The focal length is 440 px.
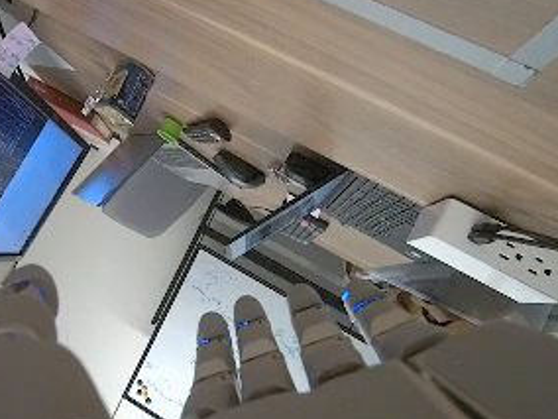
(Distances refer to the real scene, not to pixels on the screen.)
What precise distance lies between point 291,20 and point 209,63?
16.2 centimetres

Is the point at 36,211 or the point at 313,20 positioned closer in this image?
the point at 313,20

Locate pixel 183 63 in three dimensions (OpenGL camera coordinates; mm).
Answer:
(-119, 160, -544)

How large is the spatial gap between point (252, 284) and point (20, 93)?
1.475 meters

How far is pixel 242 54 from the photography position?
46.0 centimetres

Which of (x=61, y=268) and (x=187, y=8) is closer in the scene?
(x=187, y=8)

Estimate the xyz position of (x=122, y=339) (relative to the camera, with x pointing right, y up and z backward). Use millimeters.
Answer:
(-848, -645, -2205)

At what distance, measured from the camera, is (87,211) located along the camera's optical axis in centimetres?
229.1

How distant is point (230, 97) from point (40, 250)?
2.144 metres

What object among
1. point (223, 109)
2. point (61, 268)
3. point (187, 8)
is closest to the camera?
point (187, 8)

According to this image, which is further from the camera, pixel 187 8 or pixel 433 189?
pixel 433 189

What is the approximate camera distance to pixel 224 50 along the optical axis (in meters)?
0.468

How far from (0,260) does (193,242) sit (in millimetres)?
1177

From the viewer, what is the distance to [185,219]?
2.288 meters

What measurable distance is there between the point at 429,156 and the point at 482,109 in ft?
0.341

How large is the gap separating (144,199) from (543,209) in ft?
5.036

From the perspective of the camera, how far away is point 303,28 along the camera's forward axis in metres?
0.381

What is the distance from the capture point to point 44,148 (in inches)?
36.92

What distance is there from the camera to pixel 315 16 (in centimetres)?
36.3

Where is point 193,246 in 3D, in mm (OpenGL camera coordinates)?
(-432, -170, -2155)

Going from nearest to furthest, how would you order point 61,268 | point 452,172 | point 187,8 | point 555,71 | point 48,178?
point 555,71, point 187,8, point 452,172, point 48,178, point 61,268

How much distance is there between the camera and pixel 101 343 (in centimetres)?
219.6

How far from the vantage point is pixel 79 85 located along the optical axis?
40.84 inches
